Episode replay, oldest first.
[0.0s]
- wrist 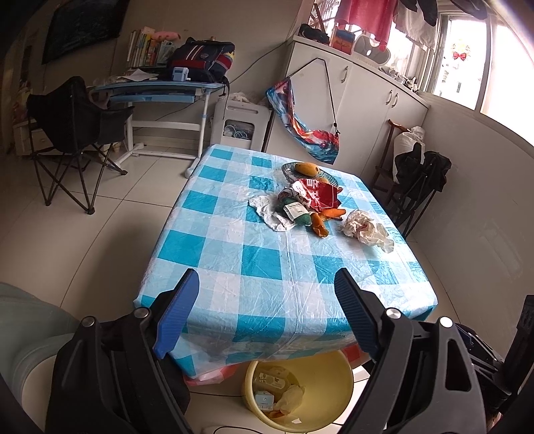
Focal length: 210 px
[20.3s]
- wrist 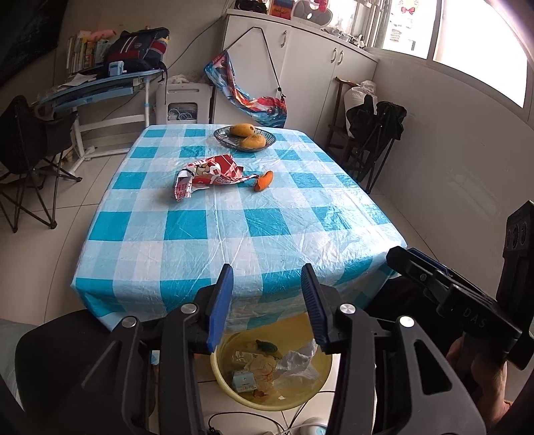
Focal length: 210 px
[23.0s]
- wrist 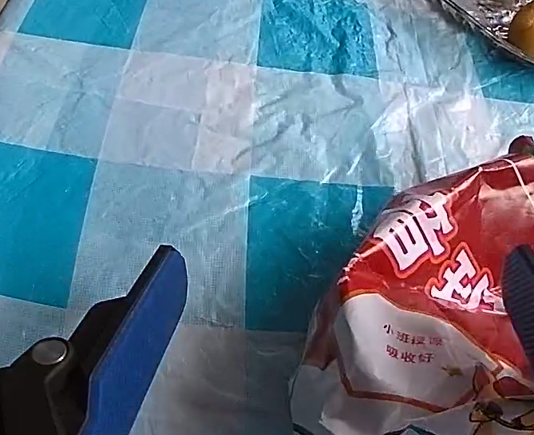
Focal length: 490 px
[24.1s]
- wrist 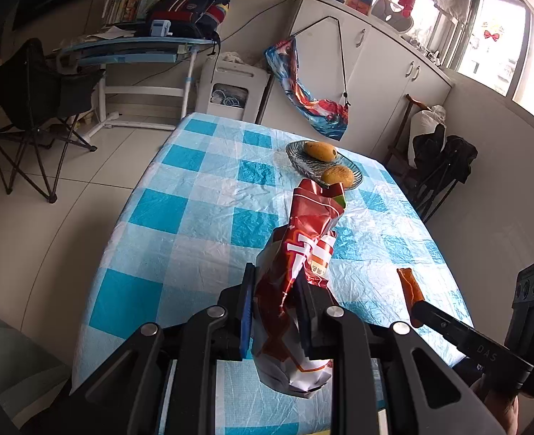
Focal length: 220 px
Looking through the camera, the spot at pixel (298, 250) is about 10.4 cm away.
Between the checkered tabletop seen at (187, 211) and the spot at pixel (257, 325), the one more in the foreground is the spot at pixel (257, 325).
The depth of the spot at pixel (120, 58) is 61.8 cm.
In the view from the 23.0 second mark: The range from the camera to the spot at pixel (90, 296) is 14.4 cm.
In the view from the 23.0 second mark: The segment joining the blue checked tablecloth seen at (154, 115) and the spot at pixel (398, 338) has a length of 12.1 cm.
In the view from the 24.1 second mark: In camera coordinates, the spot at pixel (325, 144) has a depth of 39.7 cm.
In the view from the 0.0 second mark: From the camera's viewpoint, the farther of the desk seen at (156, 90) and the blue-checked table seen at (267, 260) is the desk.
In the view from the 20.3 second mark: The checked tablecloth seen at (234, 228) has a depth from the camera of 26.4 cm.
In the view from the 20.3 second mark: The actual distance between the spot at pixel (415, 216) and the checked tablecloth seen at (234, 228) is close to 137.3 cm.
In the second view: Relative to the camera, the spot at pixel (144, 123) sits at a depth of 121.8 cm.
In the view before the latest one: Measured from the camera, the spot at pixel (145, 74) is 18.8 cm away.
